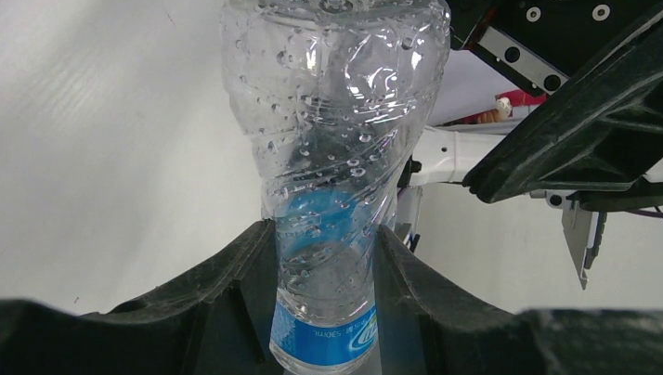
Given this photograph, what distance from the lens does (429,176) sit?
1.577 ft

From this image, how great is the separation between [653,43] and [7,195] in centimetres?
30.9

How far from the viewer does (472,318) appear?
6.5 cm

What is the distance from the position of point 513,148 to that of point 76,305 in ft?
0.97

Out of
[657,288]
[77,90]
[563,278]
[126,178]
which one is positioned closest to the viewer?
[77,90]

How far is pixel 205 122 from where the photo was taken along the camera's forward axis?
0.39 meters

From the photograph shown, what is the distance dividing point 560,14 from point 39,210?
0.993 feet

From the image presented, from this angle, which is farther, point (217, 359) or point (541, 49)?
point (541, 49)

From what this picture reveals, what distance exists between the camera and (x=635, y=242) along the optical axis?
201.3 centimetres

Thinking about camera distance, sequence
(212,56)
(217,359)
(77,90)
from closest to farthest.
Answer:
(217,359) < (77,90) < (212,56)

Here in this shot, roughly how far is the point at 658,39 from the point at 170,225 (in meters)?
0.34

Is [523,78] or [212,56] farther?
[212,56]

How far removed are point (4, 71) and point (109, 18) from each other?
8.8 centimetres

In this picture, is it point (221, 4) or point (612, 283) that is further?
point (612, 283)

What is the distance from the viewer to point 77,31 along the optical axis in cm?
27.9

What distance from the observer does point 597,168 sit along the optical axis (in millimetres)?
130

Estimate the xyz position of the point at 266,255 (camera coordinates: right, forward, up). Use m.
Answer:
(-0.018, 0.114, -0.019)

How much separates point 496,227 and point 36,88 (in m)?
2.54

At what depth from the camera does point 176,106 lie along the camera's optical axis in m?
0.36

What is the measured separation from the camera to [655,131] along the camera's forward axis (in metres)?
0.12

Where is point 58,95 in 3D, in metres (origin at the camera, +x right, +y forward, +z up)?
(-0.181, 0.267, 0.061)

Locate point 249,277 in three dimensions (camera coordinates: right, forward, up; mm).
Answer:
(-19, 96, -21)

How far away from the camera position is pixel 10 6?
244 millimetres
